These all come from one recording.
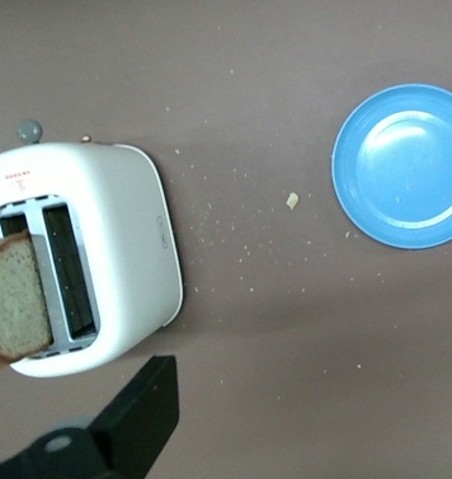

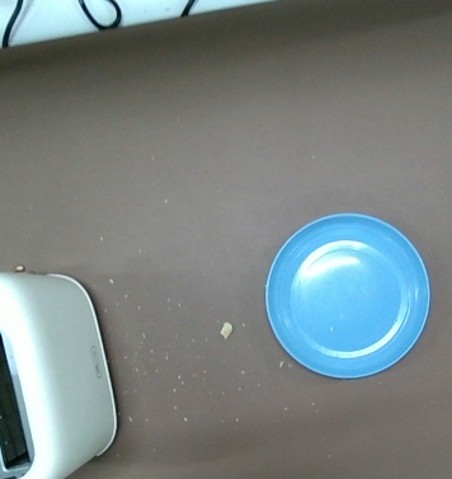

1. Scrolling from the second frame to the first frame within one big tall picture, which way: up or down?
down
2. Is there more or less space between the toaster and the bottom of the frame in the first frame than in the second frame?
more
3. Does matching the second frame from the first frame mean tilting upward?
yes
